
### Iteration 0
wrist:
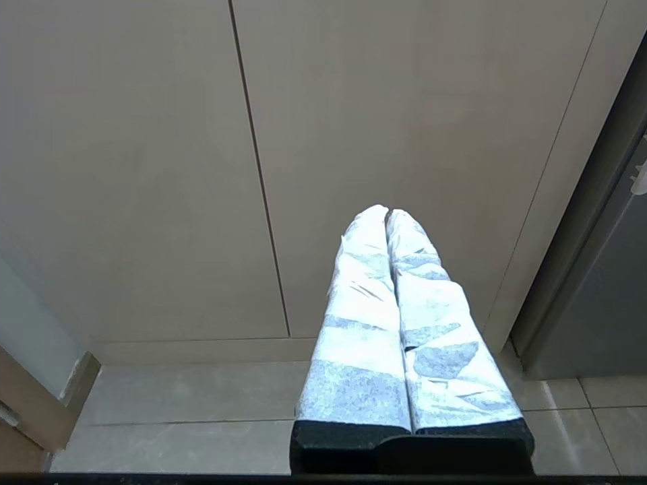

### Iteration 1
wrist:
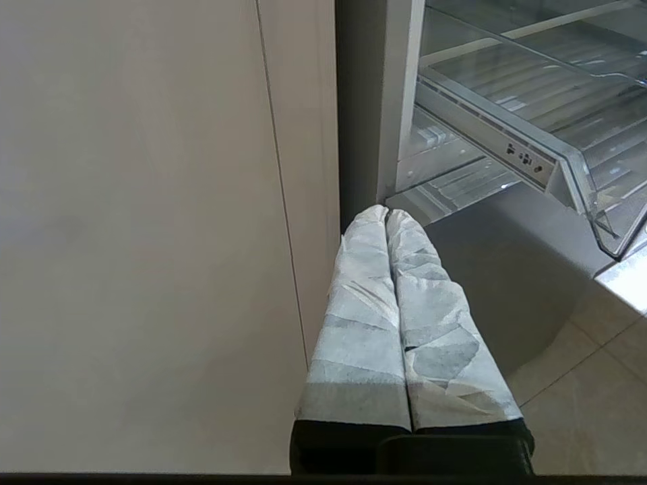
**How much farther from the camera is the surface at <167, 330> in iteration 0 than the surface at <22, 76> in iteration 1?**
79.6 centimeters

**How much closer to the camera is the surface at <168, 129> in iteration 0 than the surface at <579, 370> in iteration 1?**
48.8 centimeters

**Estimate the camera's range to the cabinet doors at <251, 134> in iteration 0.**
67.5 centimeters

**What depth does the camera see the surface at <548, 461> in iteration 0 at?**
93.8 centimeters

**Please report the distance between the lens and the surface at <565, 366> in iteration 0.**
101.1 centimeters

